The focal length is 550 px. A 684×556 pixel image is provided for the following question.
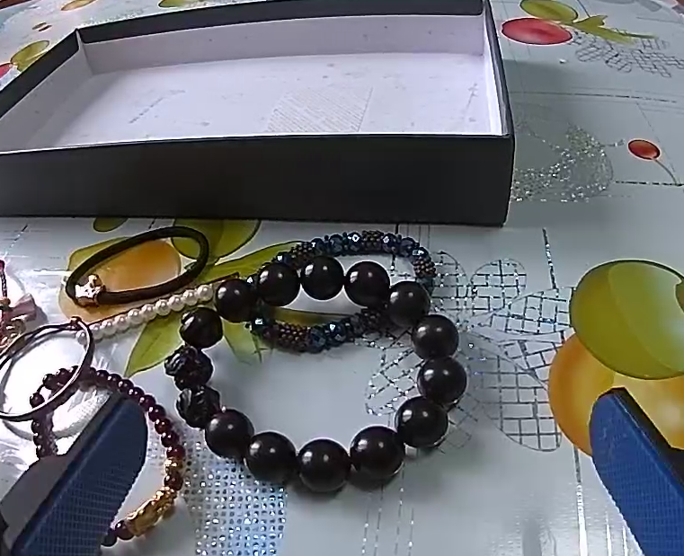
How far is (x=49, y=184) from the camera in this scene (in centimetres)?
23.3

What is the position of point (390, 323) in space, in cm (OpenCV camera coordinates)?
(1.6, 1.5, 18.4)

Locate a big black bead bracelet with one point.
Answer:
[334, 368]

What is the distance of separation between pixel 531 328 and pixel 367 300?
5.6 cm

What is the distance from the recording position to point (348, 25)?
1.055 feet

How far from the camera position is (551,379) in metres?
0.161

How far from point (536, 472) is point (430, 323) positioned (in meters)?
0.054

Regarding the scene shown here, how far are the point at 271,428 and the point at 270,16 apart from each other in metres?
0.270

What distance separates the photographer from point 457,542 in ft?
0.428

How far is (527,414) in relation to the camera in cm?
15.4

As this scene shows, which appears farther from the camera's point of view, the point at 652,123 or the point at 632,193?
the point at 652,123

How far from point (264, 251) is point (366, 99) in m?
0.120

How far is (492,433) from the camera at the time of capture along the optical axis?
15.2cm

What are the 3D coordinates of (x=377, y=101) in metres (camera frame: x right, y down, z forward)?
(0.018, -0.094, 0.285)

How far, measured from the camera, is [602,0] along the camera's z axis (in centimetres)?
39.6

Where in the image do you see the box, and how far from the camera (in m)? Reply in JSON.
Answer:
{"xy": [226, 189], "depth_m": 0.218}

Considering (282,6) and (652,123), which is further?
(282,6)

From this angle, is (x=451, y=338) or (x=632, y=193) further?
(x=632, y=193)

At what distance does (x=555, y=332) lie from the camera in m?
0.173
